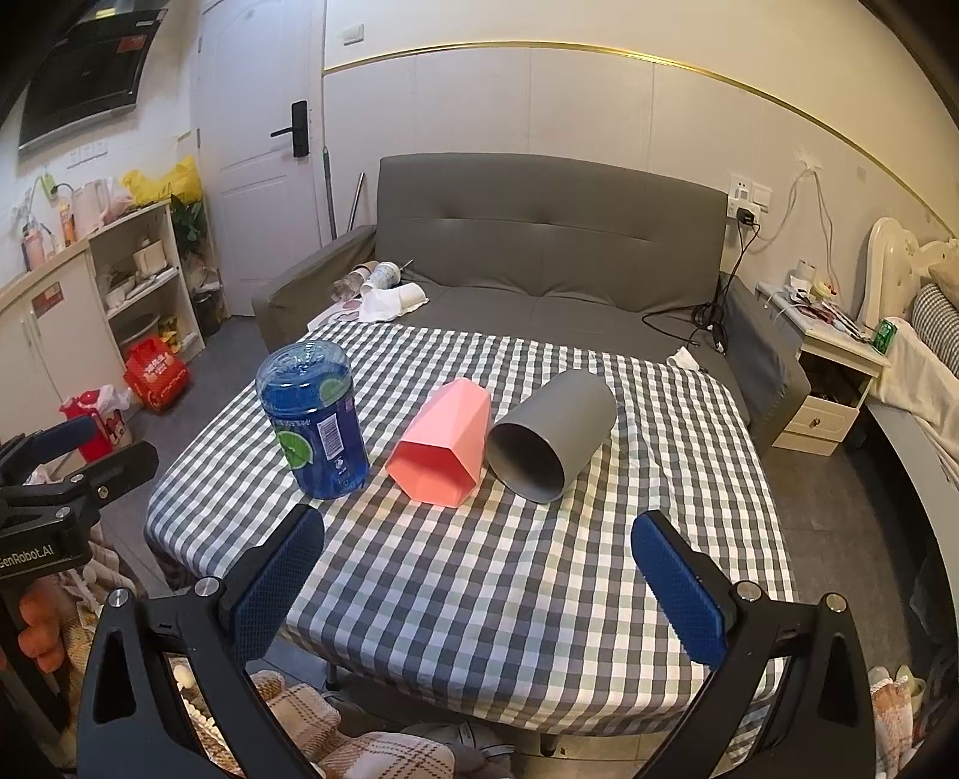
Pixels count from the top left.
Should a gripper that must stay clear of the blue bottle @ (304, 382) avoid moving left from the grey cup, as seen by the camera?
Yes
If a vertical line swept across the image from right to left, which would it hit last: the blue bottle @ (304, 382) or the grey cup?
The blue bottle
